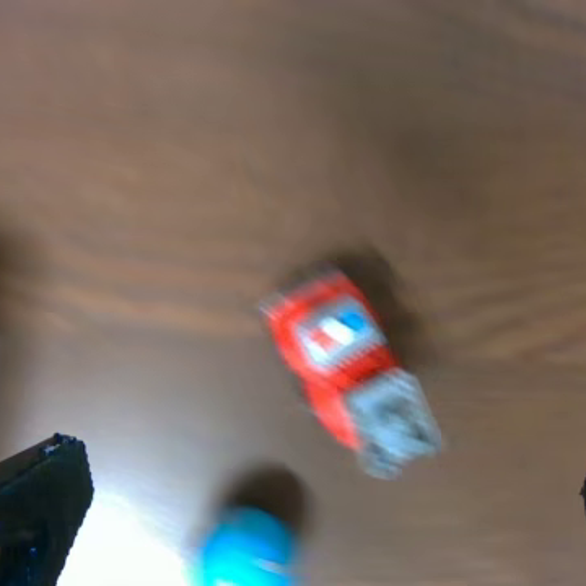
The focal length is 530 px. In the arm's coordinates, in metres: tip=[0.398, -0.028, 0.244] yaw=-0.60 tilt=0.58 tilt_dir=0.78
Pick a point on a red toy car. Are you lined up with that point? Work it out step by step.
Red toy car: pixel (363, 393)
Where the gripper would land: (286, 396)
Offset right in the image ~ 0.037 m
Offset up in the image ~ 0.006 m
Image right, in the arm's axes = (cos(yaw), sin(yaw)) = (cos(-0.60), sin(-0.60)) = (0.825, -0.565)
Image up, in the arm's axes = (-sin(yaw), cos(yaw)) = (0.565, 0.825)
Move = offset right * image right + offset up * image up = 0.037 * (0.825, -0.565) + 0.006 * (0.565, 0.825) = (0.034, -0.016) m
New position = tip + move = (0.398, -0.028) + (0.034, -0.016) = (0.432, -0.044) m
Length of the move = sqrt(0.034**2 + (-0.016)**2) = 0.038 m
Lined up (within 0.02 m)? 0.038 >= 0.02, so no
